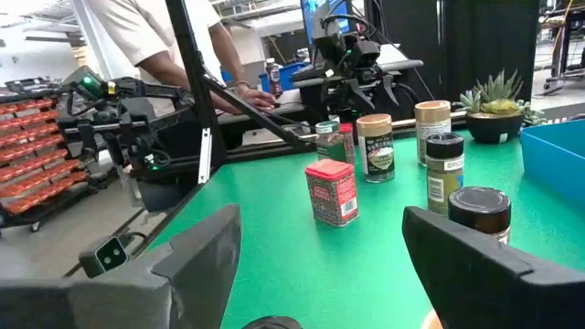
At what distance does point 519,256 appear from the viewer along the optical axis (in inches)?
2.67

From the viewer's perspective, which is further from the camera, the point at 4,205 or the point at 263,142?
the point at 4,205

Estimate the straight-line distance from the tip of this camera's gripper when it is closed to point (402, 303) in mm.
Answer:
229

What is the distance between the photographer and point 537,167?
1.422ft

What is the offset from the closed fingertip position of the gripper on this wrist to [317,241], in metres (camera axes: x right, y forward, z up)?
(0.019, 0.297, -0.084)

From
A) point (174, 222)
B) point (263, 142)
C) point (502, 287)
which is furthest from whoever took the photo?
point (263, 142)

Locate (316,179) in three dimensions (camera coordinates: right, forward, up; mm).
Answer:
(29, 418, -18)

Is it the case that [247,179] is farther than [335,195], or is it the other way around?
[247,179]

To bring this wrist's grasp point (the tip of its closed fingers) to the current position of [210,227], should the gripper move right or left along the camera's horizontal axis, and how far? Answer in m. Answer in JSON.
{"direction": "left", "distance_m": 0.035}

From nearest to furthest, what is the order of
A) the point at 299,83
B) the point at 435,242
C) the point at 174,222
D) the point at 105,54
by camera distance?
the point at 435,242
the point at 174,222
the point at 299,83
the point at 105,54

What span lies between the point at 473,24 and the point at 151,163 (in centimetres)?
254.1

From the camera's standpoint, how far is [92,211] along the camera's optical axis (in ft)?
9.18

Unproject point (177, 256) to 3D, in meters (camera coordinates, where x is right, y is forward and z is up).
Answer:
(-0.026, 0.066, -0.020)

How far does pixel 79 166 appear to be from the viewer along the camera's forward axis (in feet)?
11.07

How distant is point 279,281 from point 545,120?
0.62 m

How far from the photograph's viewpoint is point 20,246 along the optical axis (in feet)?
7.82

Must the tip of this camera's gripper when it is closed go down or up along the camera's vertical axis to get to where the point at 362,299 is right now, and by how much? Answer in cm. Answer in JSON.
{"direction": "down", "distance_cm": 11.6}

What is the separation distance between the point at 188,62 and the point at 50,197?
3312 millimetres

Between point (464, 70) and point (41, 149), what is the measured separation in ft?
13.60

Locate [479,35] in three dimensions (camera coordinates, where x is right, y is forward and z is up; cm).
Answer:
(142.4, 228.8, 102.1)

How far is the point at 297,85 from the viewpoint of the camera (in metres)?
1.15

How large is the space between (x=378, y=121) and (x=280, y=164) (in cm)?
29.5

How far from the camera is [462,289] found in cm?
7.6

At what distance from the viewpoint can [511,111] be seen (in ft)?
1.88

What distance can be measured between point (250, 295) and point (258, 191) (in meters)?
0.28

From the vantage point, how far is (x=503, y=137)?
589 millimetres
